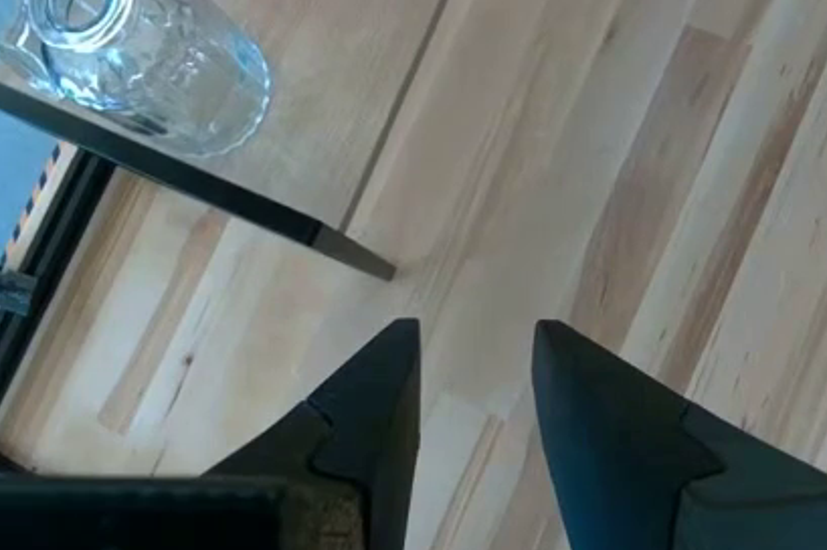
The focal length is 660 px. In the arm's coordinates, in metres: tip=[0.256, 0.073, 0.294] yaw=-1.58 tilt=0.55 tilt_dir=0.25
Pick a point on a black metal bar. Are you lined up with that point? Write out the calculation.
Black metal bar: at (158, 166)
Spot straight below the gripper: (520, 353)
Offset right in the picture ≈ -0.138 m
Offset up in the picture ≈ 0.074 m
Picture right, in the arm's axes = (cos(yaw), sin(yaw)) = (cos(-1.58), sin(-1.58)) = (-0.009, -1.000)
Picture up, in the arm's axes = (-sin(yaw), cos(yaw)) = (1.000, -0.009)
Move = offset right × picture right + offset up × picture up = -0.138 × (-0.009, -1.000) + 0.074 × (1.000, -0.009) = (0.075, 0.137) m
New position = tip + move = (0.256, 0.073) + (0.075, 0.137) = (0.331, 0.210) m
Length of the move = √(0.075² + 0.137²) = 0.156 m
Lined up (within 0.02 m)? 0.156 ≥ 0.02, so no
